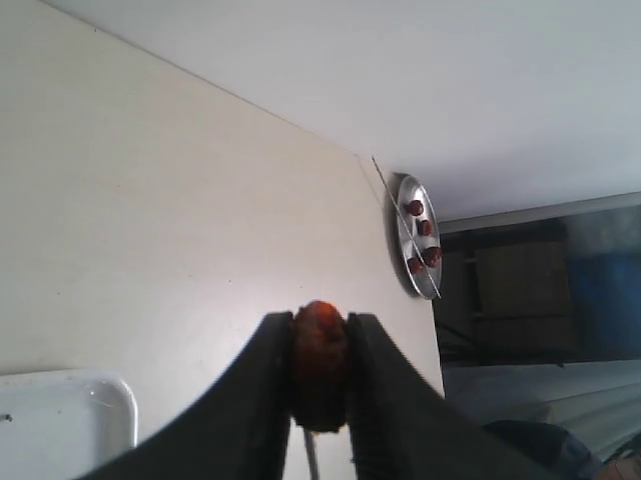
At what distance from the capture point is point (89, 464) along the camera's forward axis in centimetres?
26.5

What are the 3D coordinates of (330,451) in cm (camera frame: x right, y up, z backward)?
(1.1, -22.6, -47.9)

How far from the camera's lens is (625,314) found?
2789mm

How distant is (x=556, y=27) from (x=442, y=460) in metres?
0.41

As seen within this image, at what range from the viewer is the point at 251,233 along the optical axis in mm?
430

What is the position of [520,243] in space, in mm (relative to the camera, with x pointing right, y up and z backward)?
(818, -105, -2014)

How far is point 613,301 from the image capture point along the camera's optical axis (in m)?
2.85

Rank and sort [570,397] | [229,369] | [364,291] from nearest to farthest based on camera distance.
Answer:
[229,369] → [364,291] → [570,397]

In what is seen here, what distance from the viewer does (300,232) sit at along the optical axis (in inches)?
19.90

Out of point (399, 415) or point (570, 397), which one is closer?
point (399, 415)

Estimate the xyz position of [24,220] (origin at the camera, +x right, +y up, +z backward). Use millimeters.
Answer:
(-153, -1, -259)

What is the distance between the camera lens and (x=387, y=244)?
71.5cm

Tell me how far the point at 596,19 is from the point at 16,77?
15.96 inches

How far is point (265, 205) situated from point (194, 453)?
15.70 inches

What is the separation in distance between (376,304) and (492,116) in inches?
10.68

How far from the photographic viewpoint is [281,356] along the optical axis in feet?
0.31

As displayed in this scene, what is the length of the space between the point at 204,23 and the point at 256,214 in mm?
169

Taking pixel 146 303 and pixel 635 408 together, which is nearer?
pixel 146 303

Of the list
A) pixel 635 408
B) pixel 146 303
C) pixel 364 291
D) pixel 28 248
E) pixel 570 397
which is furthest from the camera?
pixel 570 397

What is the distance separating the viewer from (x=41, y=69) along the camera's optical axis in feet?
0.93

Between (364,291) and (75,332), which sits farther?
(364,291)

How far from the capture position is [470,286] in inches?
131.35

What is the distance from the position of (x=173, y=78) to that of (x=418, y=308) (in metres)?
0.54
